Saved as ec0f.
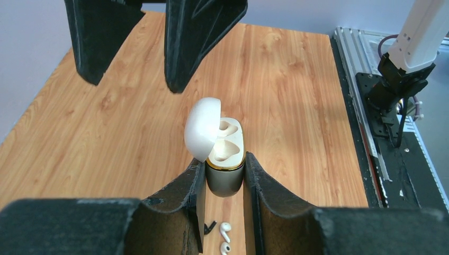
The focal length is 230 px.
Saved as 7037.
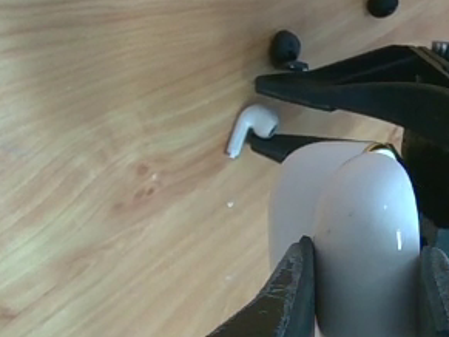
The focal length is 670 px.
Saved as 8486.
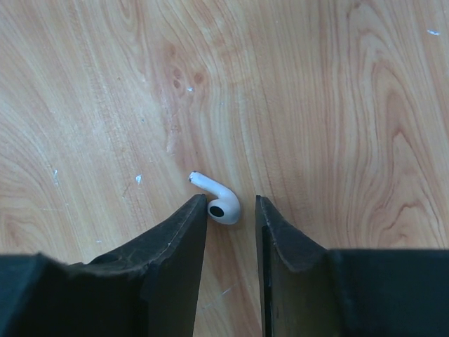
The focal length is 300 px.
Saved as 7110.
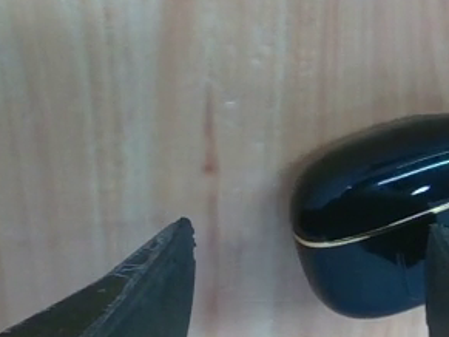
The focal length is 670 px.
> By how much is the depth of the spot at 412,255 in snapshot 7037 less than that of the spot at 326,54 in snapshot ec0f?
20.9 inches.
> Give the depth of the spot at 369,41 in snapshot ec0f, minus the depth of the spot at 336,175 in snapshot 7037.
22.7 inches.
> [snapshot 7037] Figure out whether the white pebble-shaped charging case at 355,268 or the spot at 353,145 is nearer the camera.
The white pebble-shaped charging case at 355,268.
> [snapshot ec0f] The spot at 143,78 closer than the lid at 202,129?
No.
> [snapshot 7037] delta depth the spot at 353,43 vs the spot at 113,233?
3.3 inches.
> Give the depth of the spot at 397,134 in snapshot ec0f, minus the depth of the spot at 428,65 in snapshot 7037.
8.3 inches.
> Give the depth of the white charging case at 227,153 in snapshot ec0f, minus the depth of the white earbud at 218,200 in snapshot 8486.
-1.1 inches.
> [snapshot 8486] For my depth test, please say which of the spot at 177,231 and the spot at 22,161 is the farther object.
The spot at 22,161.
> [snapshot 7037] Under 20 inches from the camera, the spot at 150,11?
Yes.
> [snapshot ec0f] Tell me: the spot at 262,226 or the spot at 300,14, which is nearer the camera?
The spot at 262,226.
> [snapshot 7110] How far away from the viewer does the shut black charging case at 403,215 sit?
5.7 inches.
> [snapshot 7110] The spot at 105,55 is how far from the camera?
5.7 inches.
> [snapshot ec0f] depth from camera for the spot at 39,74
19.6 inches.
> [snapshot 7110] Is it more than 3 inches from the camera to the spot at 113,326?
Yes.
